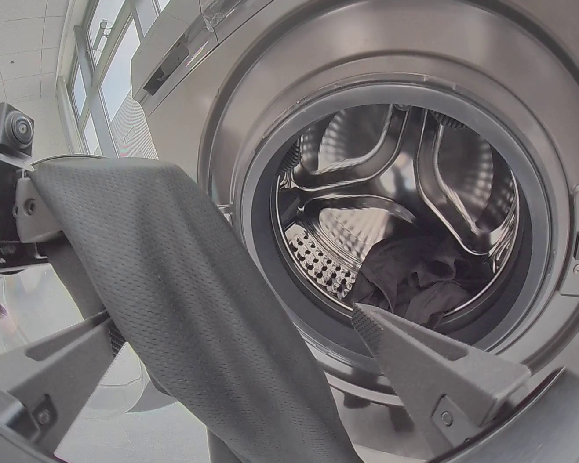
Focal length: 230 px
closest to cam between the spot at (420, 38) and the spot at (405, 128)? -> The spot at (420, 38).
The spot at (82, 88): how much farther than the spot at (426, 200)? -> Approx. 1.3 meters.
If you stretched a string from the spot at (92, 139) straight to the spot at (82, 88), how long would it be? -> Approx. 0.7 meters.
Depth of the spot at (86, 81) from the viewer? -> Approx. 1.5 meters.
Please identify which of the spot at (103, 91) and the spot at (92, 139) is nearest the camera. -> The spot at (103, 91).
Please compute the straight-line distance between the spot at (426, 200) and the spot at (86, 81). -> Approx. 3.1 meters.
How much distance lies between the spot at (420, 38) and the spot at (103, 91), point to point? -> Approx. 2.8 meters.
